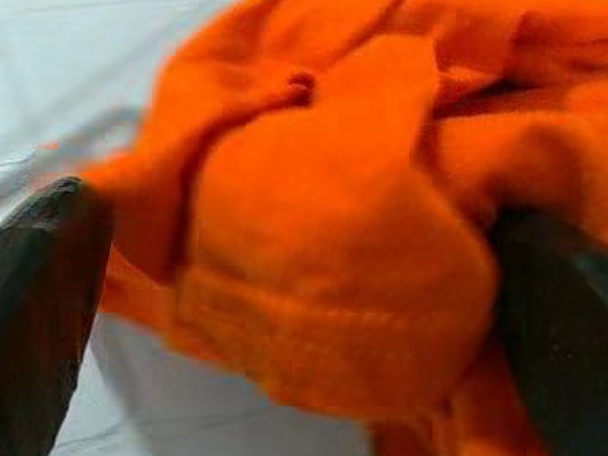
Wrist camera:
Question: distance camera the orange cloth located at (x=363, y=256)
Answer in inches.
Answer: 3.4 in

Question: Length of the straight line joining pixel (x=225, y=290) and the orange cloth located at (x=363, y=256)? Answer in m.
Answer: 0.025 m

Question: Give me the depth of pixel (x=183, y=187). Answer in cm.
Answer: 10.4 cm

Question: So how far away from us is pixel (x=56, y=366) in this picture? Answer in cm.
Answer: 7.7 cm

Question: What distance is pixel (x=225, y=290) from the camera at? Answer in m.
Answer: 0.098 m

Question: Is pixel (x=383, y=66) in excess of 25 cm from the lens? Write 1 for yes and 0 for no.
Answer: 0

